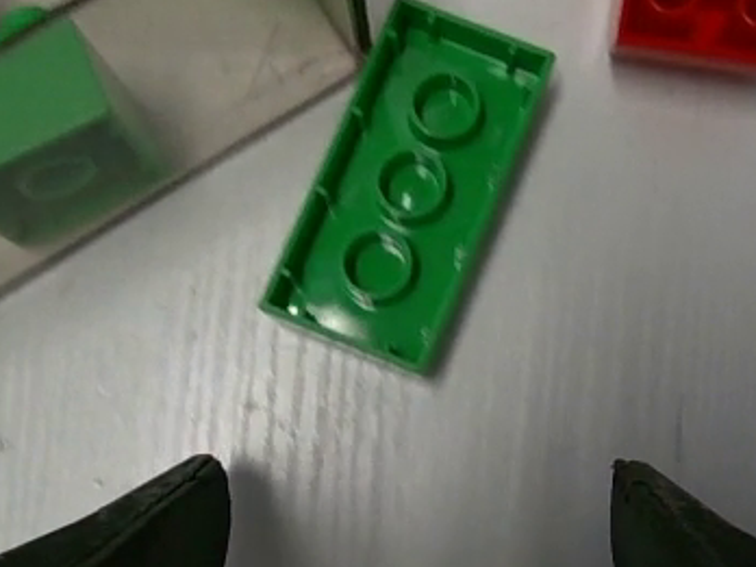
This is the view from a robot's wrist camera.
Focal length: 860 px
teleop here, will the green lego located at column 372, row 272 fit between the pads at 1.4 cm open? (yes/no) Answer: No
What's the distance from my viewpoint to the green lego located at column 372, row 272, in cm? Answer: I'd say 15.6 cm.
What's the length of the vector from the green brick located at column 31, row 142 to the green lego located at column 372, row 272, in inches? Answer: I get 2.3 in.
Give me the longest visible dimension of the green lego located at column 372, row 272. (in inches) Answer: Best guess, 2.5 in.
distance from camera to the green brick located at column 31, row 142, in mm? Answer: Maybe 127 mm.
